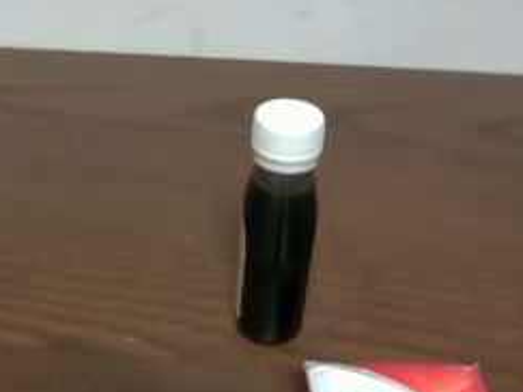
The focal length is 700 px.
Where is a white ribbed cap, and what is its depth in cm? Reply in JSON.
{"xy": [289, 121], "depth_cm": 28.8}
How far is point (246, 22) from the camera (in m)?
0.602
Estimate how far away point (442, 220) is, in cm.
41.8
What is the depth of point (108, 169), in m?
0.467
